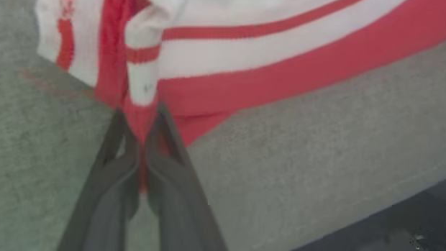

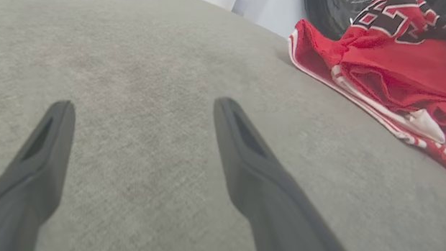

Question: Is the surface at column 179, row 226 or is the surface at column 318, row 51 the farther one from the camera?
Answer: the surface at column 318, row 51

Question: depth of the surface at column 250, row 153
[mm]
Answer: 83 mm

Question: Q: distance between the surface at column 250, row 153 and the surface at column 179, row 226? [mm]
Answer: 62 mm

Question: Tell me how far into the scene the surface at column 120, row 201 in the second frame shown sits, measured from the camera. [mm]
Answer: 127 mm

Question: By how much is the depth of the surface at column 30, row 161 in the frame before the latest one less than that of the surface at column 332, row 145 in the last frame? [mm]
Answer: 166 mm

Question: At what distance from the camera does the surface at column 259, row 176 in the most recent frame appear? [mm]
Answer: 77 mm

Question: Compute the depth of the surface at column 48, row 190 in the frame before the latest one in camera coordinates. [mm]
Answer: 98 mm

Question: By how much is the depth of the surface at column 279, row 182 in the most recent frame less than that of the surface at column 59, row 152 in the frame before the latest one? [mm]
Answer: 21 mm

